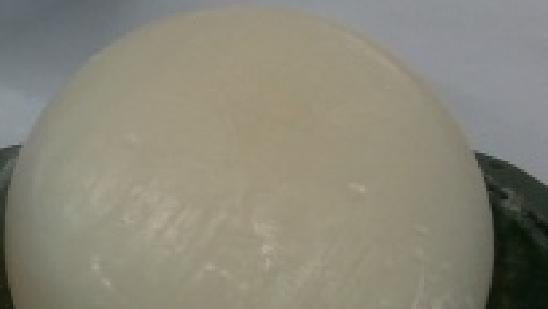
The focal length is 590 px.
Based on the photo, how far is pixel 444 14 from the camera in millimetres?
158

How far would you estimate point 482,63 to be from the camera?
6.01 inches

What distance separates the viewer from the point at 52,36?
14.7cm

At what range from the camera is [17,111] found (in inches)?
5.46

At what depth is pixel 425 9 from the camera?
158mm

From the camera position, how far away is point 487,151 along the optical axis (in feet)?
0.471

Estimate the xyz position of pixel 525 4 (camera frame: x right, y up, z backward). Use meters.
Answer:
(0.063, 0.039, -0.160)

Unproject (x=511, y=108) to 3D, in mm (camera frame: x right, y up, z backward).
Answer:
(55, 11, -148)

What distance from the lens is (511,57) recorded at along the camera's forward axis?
0.505 feet

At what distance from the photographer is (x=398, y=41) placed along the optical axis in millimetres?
154

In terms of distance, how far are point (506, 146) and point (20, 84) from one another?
4.67 inches

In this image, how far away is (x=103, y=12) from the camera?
151 millimetres

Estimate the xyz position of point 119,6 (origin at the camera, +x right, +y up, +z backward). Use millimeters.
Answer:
(-42, 40, -152)
